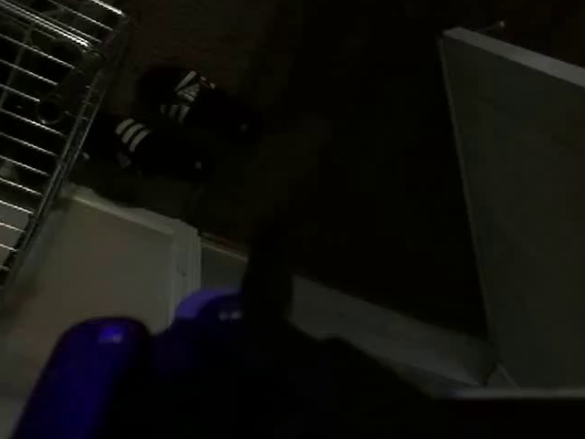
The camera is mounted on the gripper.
The camera is separated from pixel <329, 325> by 1.76 m.
Seen from the camera, pixel <475, 132> lies at a depth of 1.44 m.
The straight-line distance between pixel <331, 298> and pixel <438, 34> is 0.71 m.
Seen from the camera, pixel <331, 298> lies at a depth of 1.74 m.
Measured from the camera, pixel <438, 34> is 1.52 m away.
In camera coordinates, pixel <16, 160> has a depth of 1.39 m.
Pixel <16, 160> lies at a distance from pixel <564, 59> of about 1.27 m.
distance from pixel <475, 132> to pixel <527, 308> is roughly 0.40 m
